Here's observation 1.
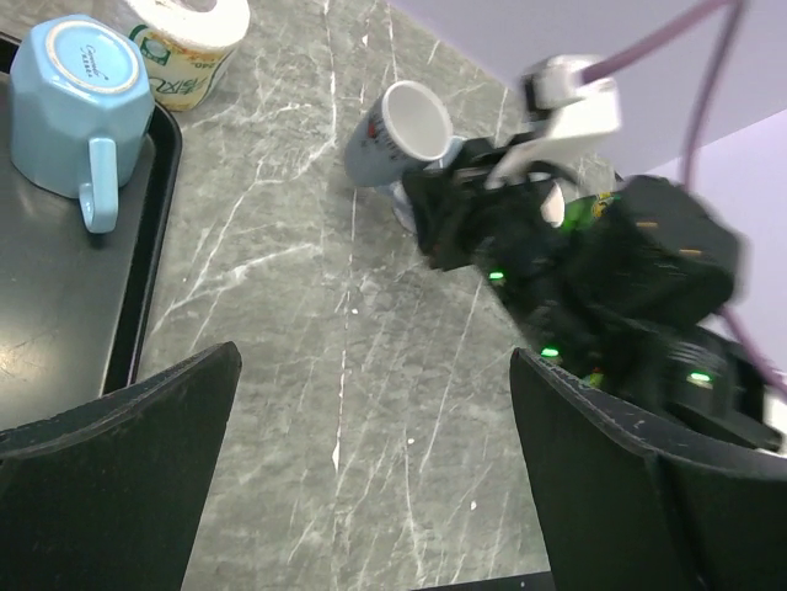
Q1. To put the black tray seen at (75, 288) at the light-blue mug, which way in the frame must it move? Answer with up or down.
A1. Up.

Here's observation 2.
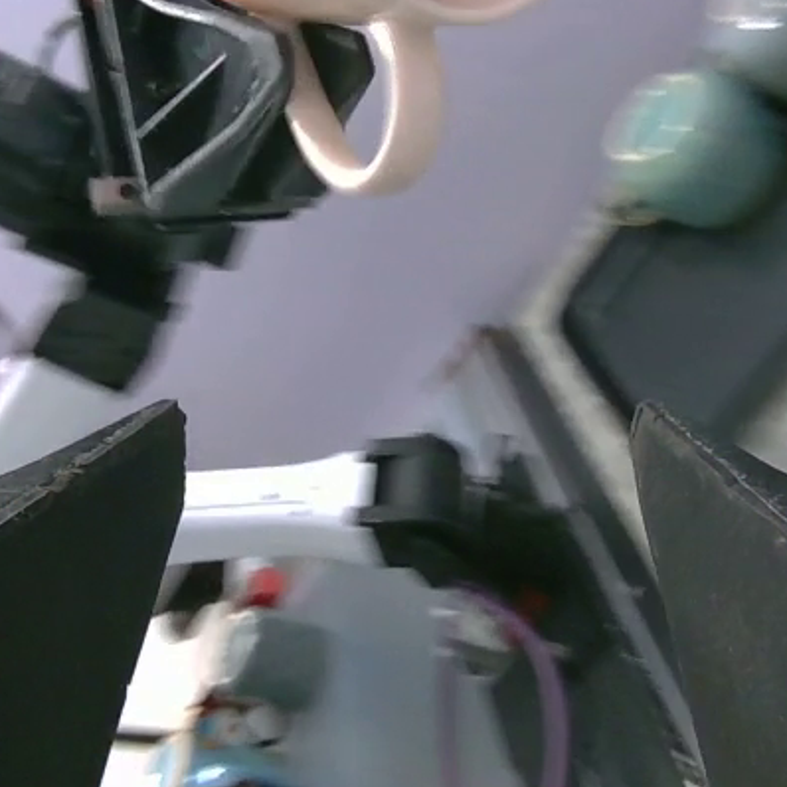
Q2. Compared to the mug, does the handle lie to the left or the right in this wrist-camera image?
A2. Left.

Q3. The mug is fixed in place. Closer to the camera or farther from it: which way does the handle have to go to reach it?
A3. Farther.

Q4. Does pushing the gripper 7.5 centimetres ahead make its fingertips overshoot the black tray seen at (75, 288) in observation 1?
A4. Nope.

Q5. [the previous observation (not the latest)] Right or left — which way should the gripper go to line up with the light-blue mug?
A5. Left.

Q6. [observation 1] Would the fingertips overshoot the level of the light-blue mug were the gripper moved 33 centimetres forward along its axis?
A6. Yep.

